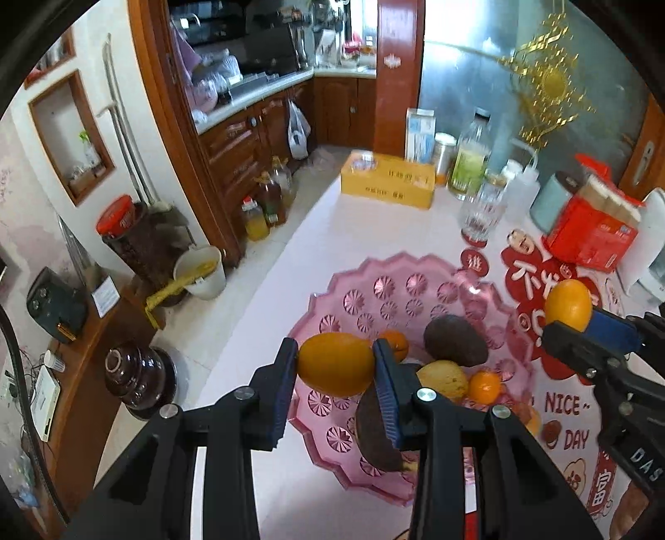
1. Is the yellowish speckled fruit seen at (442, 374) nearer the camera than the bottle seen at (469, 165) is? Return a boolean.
True
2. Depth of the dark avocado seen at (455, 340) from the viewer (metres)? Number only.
0.243
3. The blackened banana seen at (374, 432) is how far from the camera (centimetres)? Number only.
20.5
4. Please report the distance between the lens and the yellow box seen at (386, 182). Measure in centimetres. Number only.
44.4
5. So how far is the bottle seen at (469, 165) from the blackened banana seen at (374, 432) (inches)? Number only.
18.9
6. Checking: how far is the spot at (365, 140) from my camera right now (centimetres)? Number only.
184.0
